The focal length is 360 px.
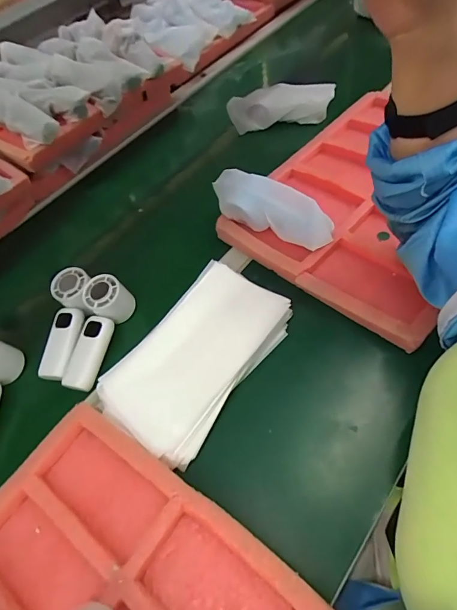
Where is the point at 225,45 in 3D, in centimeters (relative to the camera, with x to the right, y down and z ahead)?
(-0.8, -66.0, 91.9)

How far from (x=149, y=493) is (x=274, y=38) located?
3.749ft

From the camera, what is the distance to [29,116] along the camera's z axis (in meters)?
0.658

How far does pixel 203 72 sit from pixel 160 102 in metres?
0.161

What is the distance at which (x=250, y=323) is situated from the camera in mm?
447

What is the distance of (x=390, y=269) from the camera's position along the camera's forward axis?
18.65 inches

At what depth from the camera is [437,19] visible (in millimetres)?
242

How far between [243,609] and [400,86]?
0.458 m

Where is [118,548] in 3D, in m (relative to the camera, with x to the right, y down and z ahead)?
(-0.104, 0.231, 0.343)

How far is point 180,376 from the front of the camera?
1.370ft

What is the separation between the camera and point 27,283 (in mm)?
668

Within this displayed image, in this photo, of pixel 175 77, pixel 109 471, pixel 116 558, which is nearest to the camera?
pixel 116 558

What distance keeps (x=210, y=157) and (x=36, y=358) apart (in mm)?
523

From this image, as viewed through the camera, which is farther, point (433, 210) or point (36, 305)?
point (36, 305)

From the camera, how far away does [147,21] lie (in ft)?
3.129

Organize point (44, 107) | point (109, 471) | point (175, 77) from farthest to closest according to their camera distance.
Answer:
point (175, 77) > point (44, 107) > point (109, 471)

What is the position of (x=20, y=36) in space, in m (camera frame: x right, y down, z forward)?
(-1.128, -1.450, 1.954)

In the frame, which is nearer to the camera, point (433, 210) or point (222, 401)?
point (433, 210)

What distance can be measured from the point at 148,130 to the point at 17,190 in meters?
0.320

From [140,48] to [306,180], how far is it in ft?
1.453

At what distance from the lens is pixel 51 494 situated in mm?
376

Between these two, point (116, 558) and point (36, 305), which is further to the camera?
point (36, 305)

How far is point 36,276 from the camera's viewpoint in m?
0.672
